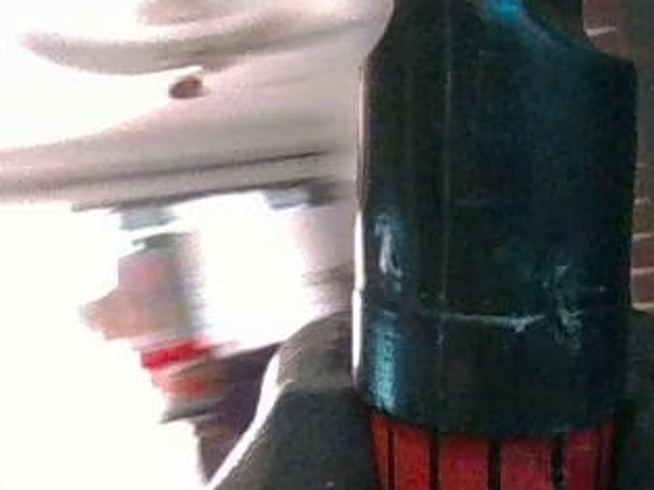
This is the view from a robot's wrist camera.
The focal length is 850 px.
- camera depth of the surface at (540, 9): 6 cm.
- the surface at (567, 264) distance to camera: 6 cm.
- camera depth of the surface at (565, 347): 6 cm.
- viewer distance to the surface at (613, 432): 7 cm.
